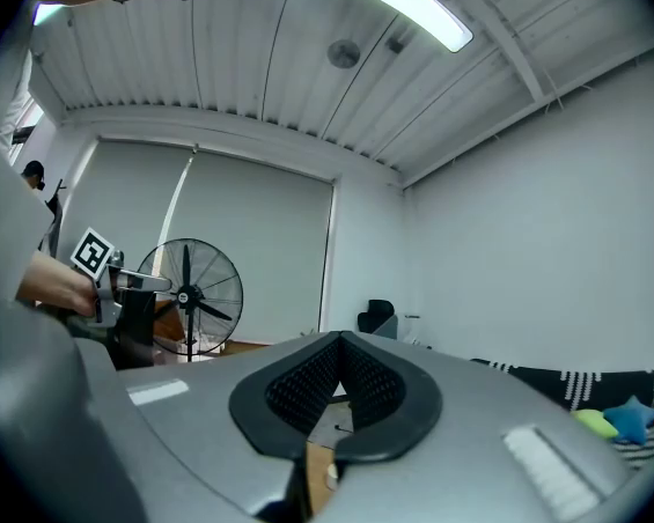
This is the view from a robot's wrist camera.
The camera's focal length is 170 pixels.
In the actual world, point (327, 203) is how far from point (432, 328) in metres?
My estimate is 1.85 m.
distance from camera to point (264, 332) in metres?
It's 1.57 m away.
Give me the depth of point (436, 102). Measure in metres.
Maybe 1.02 m.
